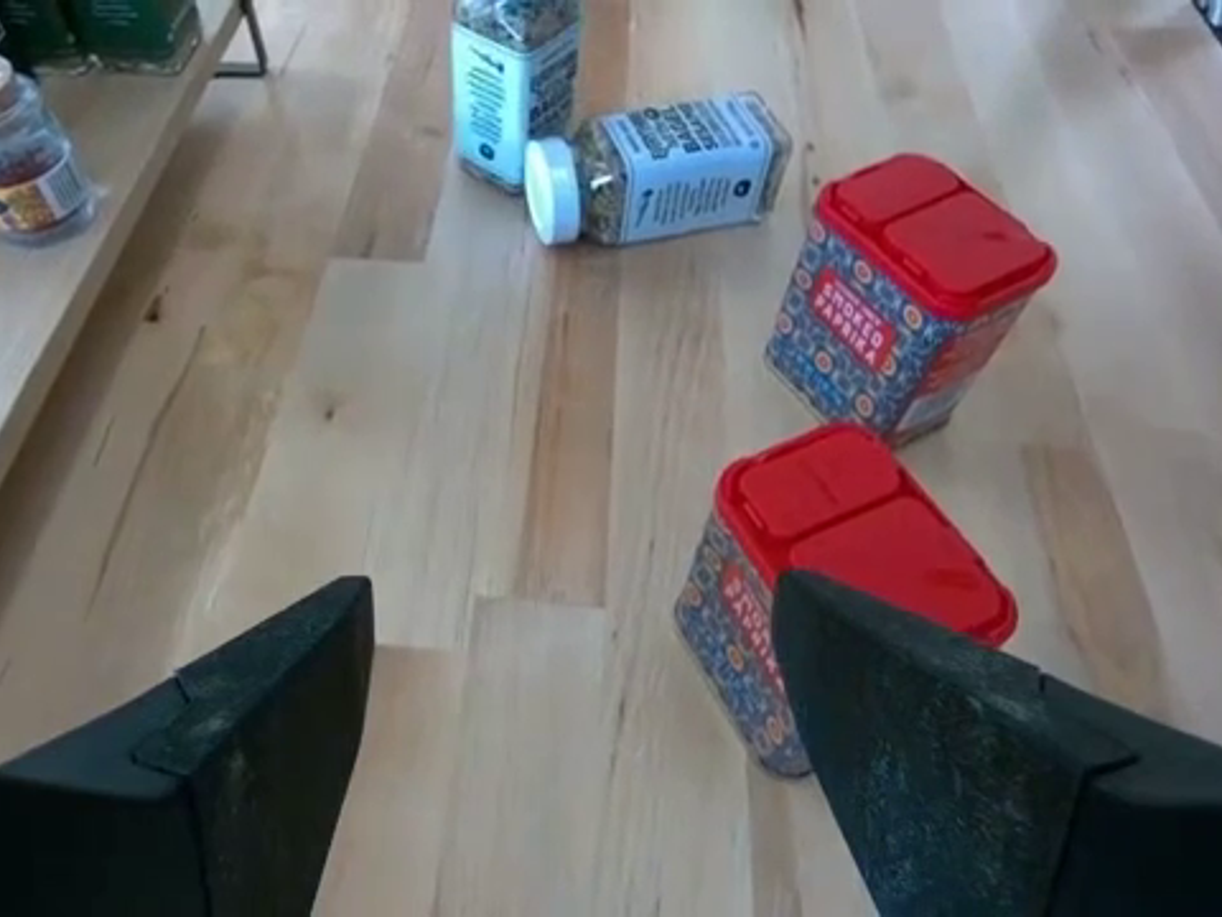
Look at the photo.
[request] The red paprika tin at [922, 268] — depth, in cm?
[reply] Relative to the camera, the red paprika tin at [922, 268] sits at a depth of 24.7 centimeters.
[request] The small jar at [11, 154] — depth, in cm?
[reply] Relative to the camera, the small jar at [11, 154] sits at a depth of 29.2 centimeters.
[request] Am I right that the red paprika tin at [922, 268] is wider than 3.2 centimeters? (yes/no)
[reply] Yes
